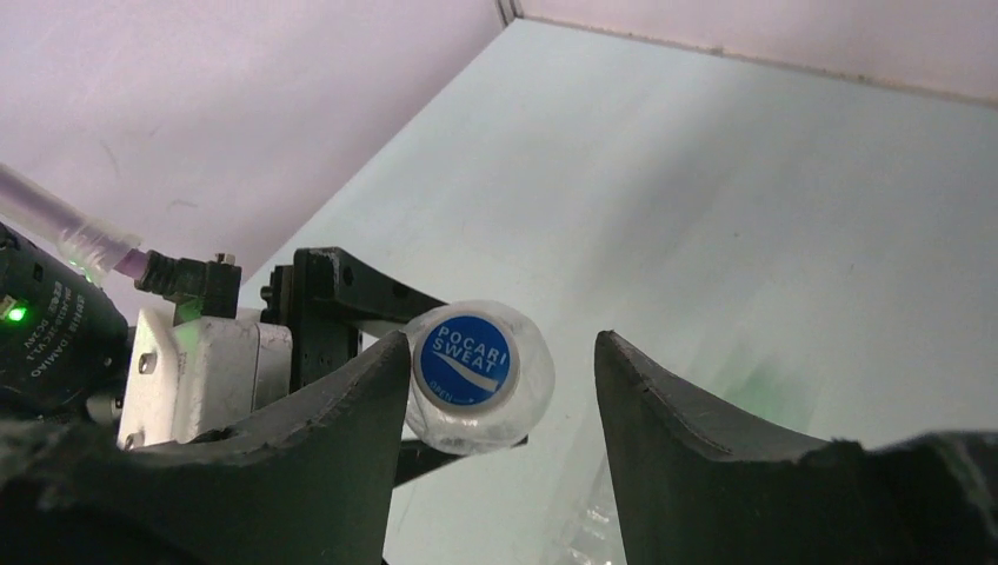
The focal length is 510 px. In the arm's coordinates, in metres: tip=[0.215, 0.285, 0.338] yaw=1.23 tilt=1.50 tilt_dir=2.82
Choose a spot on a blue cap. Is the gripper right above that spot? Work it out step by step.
Blue cap: pixel (466, 358)
Spot straight below the gripper: (500, 344)
Error right in the picture: about -0.005 m
Error up in the picture: about -0.010 m
Picture right, in the arm's axes = (cos(yaw), sin(yaw)) = (cos(1.23), sin(1.23)) = (0.334, 0.942)
Picture up, in the arm's axes = (-sin(yaw), cos(yaw)) = (-0.942, 0.334)
Move = error right * picture right + error up * picture up = -0.005 * (0.334, 0.942) + (-0.010) * (-0.942, 0.334) = (0.008, -0.008) m
Target = tip + move = (0.215, 0.285) + (0.008, -0.008) = (0.223, 0.277) m
Distance to move = sqrt(0.008^2 + (-0.008)^2) = 0.011 m
Lined up (within 0.02 m)? 0.011 < 0.02, so yes
